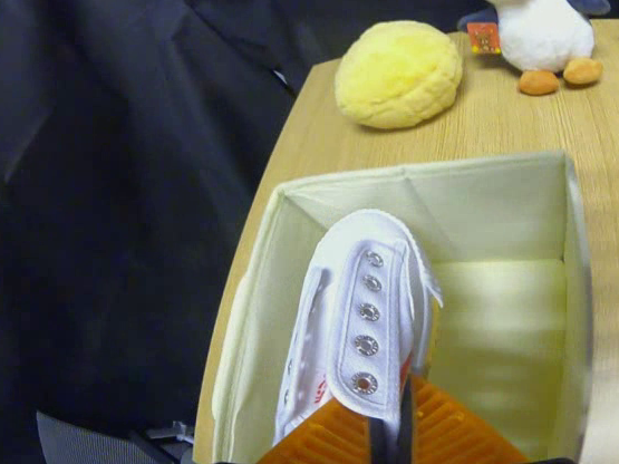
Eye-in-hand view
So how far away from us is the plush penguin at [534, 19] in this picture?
~26.8cm
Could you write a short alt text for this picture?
Orange gripper fingers hold a white canvas shoe over an open cream box on a wooden table, with plush toys behind it.
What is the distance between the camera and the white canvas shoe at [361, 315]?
~13.7cm
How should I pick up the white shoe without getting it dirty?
Hold it gently with clean hands
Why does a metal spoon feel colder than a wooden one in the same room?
Metal conducts heat away from your hand faster than wood does.
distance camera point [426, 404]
~10.9cm
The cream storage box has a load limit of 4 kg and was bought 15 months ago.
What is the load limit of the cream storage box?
The cream storage box has a load limit of 4 kg.
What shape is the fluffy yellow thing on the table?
Rounded, like a bun
